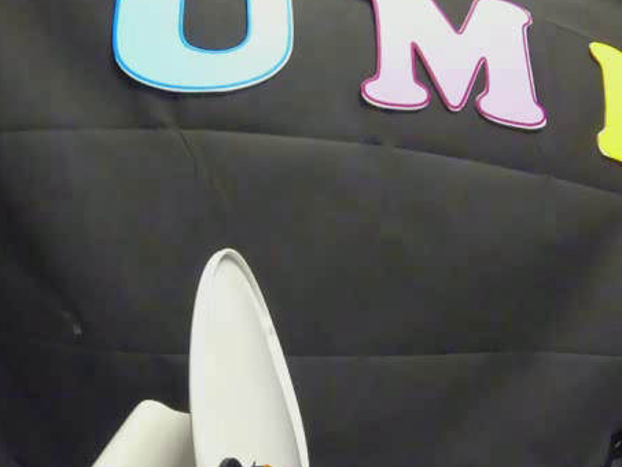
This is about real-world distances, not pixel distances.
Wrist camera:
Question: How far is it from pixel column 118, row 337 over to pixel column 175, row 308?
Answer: Approx. 0.113m

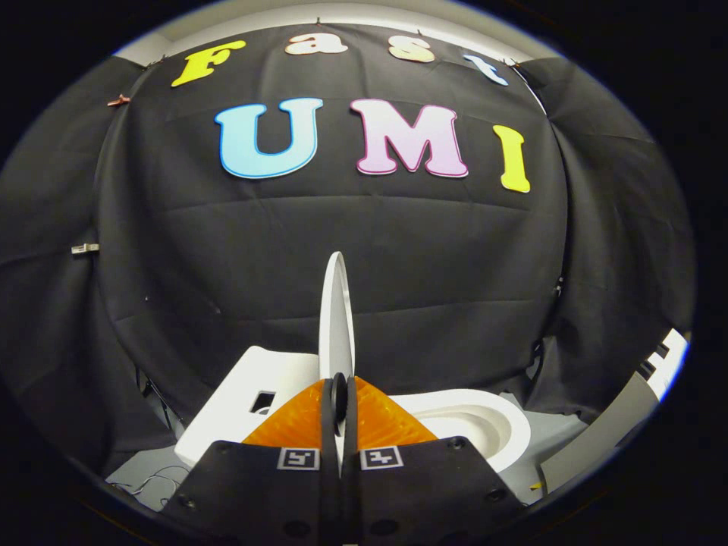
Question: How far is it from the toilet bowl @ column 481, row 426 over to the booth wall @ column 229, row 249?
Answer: Approx. 0.919m

